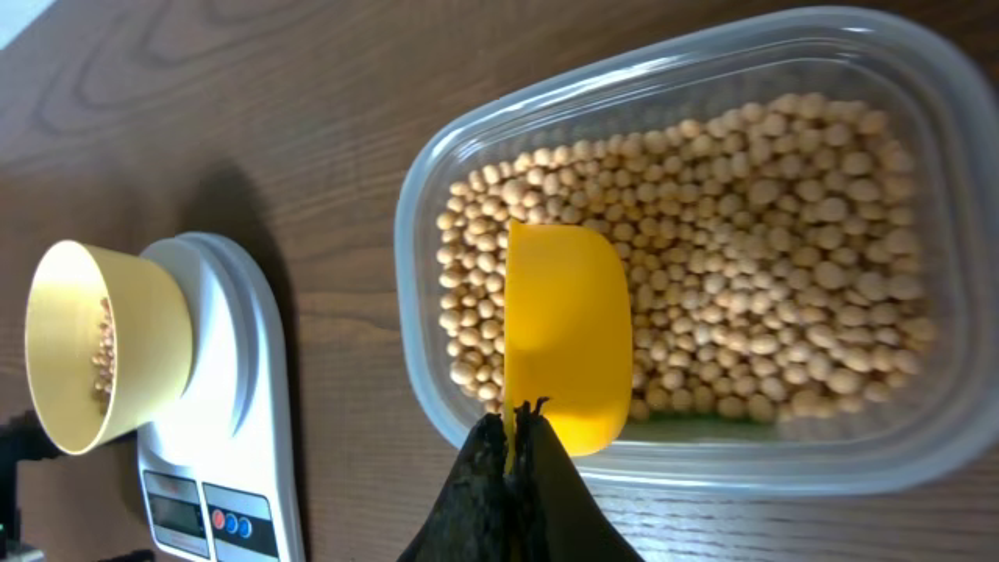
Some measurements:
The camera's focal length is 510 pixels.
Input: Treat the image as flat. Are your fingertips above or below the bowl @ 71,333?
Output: below
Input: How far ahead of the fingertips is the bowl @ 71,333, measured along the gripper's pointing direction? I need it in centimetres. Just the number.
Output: 20.1
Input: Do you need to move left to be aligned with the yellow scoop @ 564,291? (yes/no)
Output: no
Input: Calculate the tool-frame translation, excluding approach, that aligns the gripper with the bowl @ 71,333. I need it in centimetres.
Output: 27.0 to the left, then 9.2 down
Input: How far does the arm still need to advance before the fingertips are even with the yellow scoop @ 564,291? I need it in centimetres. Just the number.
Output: 3.4
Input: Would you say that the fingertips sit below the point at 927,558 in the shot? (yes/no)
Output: no
